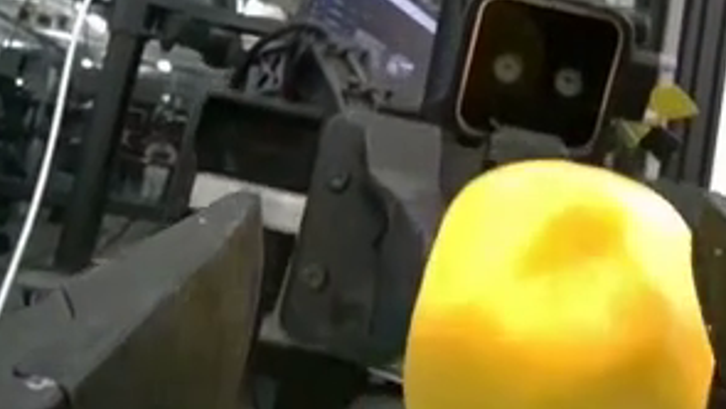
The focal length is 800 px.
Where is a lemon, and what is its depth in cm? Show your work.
Location: (559, 338)
Edge pixels: (414, 303), (712, 382)
Span in pixels = sqrt((712 - 414)^2 + (382 - 303)^2) = 308 px
Real span ≈ 4.2 cm
Depth = focal length * real span / span in pixels = 800 * 4.2 / 308 = 10.9 cm
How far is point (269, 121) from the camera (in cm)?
22.4
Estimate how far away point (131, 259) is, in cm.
8.2
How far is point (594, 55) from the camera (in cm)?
23.2
